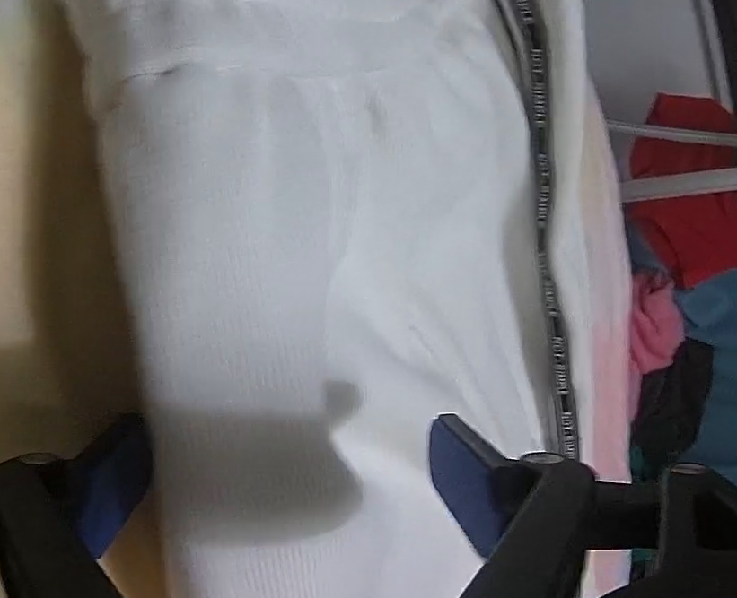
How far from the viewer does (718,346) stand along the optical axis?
1731 mm

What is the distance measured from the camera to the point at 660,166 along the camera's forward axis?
4.630ft

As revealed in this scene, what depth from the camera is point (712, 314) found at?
167.6 cm

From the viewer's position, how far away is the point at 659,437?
152.1cm

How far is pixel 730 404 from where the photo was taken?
175.0 cm

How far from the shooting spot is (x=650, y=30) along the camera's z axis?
5.329ft

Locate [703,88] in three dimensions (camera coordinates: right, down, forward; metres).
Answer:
(0.921, -0.552, 1.605)

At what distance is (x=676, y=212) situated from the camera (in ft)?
4.63

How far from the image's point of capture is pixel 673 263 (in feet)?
4.74

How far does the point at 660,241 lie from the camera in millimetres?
1452
